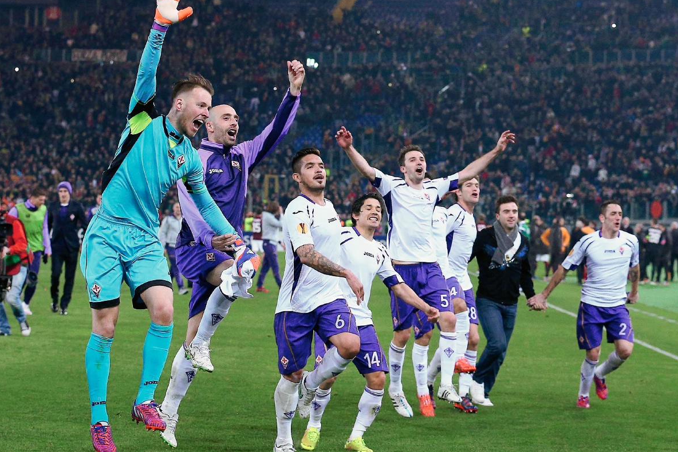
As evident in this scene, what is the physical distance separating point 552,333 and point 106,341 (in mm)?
11200

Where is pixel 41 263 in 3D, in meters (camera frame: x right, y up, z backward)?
(-10.33, -1.31, -28.27)

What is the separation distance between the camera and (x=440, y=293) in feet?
28.9

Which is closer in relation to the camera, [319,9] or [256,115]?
[256,115]

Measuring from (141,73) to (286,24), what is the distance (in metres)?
46.5

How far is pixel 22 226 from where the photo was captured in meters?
12.8

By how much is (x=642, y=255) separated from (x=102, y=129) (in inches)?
1146

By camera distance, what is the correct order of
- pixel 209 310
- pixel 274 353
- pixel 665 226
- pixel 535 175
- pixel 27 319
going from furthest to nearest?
pixel 535 175 → pixel 665 226 → pixel 27 319 → pixel 274 353 → pixel 209 310

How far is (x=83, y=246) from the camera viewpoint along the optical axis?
5.58 meters

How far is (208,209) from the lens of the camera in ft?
19.5

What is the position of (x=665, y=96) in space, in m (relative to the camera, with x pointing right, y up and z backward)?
(17.90, 7.09, -44.56)

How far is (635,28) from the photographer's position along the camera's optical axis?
49.7 metres

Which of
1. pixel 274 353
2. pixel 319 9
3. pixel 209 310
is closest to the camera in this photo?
pixel 209 310

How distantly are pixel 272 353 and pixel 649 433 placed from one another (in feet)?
18.8

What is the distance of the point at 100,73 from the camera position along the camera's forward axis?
47.4 meters

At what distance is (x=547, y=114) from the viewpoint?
44.5 meters

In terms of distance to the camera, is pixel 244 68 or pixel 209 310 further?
pixel 244 68

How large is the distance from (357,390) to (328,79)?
38.3 metres

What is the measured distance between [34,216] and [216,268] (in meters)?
9.11

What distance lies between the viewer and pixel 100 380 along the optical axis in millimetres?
5514

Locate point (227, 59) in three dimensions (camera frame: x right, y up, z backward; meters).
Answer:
(-6.50, 9.69, -47.52)

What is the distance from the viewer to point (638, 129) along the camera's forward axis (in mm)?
42816

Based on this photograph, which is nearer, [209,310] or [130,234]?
[130,234]
